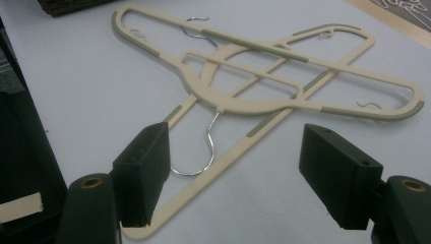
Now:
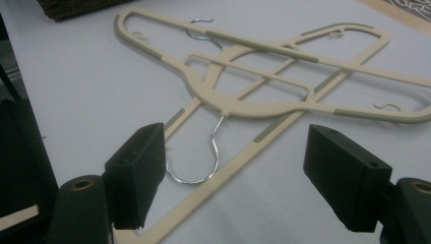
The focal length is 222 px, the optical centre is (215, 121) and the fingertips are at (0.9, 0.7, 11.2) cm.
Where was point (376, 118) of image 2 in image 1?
[359, 115]
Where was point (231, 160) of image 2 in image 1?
[225, 153]
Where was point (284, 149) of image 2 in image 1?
[274, 143]
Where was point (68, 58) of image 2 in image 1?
[67, 54]
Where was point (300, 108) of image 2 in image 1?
[290, 105]
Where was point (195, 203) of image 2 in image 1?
[192, 193]
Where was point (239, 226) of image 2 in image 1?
[232, 213]
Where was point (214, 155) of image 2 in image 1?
[210, 148]
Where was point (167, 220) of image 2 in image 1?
[166, 207]
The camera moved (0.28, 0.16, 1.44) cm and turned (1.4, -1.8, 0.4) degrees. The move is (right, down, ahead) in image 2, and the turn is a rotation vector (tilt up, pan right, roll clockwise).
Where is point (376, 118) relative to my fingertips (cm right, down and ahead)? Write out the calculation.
Same point in image 1: (359, 115)
Lens distortion: small
Without the rotation = (359, 115) rotated by (-1.4, 1.8, -0.4) degrees = (369, 119)
Disparity in x = 369 − 376 = -7 px, too small to triangulate
Depth by eye ≈ 22.3 cm
Right of the camera ≈ 16.4 cm
Down from the camera ≈ -0.4 cm
Offset = (right, down, depth) − fingertips = (16.4, -0.4, 22.3) − (0.9, 0.7, 11.2) = (15.5, -1.1, 11.1) cm
Is that point where the fingertips would close? no
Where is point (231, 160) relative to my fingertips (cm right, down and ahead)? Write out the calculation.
Same point in image 1: (225, 153)
Lens distortion: small
Without the rotation = (225, 153) rotated by (-1.4, 1.8, -0.4) degrees = (232, 159)
Disparity in x = 232 − 231 = 1 px, too small to triangulate
Depth by eye ≈ 20.0 cm
Right of the camera = (x − centre x) × depth ÷ focal length = (231 − 215) × 20.0 ÷ 222 = 1.4 cm
Down from the camera = (y − centre y) × depth ÷ focal length = (160 − 121) × 20.0 ÷ 222 = 3.5 cm
Offset = (right, down, depth) − fingertips = (1.4, 3.5, 20.0) − (0.9, 0.7, 11.2) = (0.5, 2.8, 8.8) cm
Is that point where the fingertips would close? no
